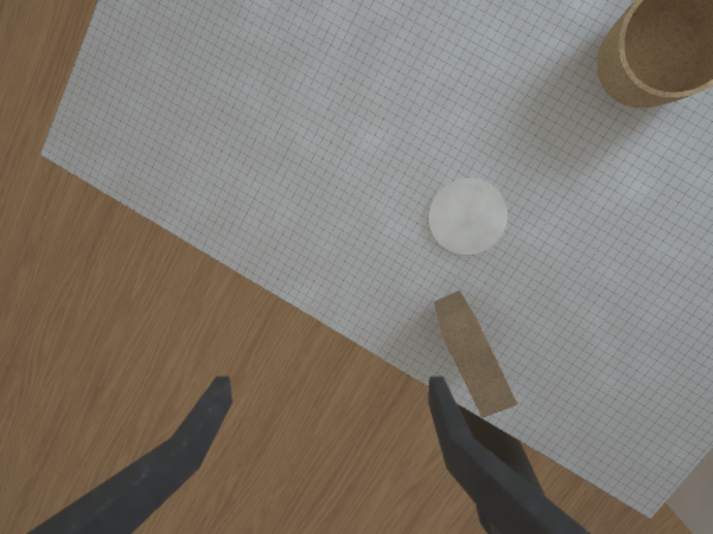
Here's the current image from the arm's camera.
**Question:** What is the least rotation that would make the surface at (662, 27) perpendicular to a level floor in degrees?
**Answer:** 90°

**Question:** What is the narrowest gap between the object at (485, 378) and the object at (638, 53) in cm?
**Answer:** 26.7 centimeters

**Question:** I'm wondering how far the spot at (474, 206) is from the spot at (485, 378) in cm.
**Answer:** 20.8 centimeters

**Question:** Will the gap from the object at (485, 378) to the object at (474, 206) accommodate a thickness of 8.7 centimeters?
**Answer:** no

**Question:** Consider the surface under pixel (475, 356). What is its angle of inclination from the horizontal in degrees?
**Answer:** 0°

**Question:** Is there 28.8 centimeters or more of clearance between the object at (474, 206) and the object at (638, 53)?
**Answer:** no

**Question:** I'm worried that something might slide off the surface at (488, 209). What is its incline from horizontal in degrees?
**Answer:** 0°

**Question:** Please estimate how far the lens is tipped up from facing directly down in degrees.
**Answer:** 11°

